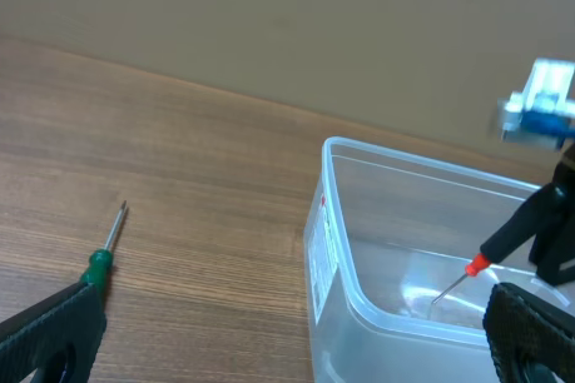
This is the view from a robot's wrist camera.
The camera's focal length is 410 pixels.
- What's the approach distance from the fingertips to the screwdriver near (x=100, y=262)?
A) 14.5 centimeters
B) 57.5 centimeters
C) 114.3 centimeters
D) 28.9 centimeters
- A
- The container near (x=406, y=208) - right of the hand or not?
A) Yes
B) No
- A
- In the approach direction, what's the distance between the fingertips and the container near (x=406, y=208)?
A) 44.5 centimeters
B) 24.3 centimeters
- B
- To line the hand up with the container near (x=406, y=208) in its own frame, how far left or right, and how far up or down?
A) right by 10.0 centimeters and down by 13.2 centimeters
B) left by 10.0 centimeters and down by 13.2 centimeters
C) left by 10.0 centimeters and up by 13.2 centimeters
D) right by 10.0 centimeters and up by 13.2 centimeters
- A
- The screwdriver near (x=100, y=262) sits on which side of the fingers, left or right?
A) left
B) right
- A
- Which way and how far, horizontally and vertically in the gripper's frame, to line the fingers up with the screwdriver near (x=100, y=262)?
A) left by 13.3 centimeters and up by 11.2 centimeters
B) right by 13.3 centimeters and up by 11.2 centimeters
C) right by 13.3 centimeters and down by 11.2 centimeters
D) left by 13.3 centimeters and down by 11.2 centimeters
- D
